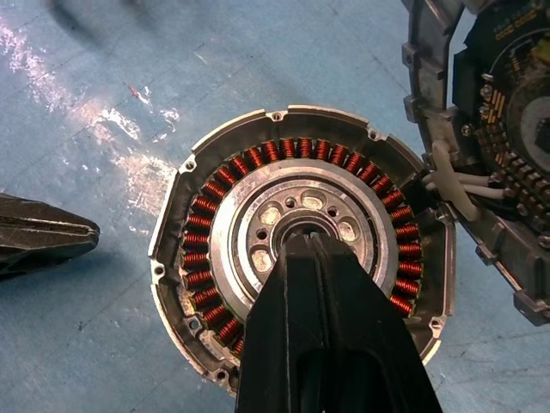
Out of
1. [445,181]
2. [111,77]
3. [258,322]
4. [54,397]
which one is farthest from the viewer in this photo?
[111,77]

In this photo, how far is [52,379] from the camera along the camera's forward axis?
12.7 cm

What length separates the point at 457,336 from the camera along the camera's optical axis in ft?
0.449

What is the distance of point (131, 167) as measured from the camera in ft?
0.504

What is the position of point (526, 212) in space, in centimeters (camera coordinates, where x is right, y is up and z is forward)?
(6.3, -0.1, 8.2)

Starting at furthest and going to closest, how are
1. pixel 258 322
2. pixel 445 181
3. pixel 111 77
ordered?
1. pixel 111 77
2. pixel 445 181
3. pixel 258 322

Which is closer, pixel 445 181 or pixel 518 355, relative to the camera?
pixel 445 181

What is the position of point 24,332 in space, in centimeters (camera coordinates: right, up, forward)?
(-9.6, -4.9, 13.1)

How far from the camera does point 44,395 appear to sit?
125 mm

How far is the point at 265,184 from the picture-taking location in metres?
0.119

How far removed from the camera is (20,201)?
12.1cm

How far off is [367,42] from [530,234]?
0.134 meters

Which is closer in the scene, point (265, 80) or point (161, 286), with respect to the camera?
point (161, 286)

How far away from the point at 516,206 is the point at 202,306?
93mm

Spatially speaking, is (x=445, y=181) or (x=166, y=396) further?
(x=166, y=396)

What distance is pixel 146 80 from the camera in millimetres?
167

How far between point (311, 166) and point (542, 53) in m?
0.071

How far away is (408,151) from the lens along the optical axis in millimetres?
117

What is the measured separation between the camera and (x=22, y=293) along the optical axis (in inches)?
5.29

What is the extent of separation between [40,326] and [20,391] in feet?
0.075

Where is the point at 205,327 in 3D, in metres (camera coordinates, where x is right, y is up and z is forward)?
(-0.020, -0.038, 0.105)

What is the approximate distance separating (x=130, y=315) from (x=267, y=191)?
0.076 m

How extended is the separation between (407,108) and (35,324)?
0.159m
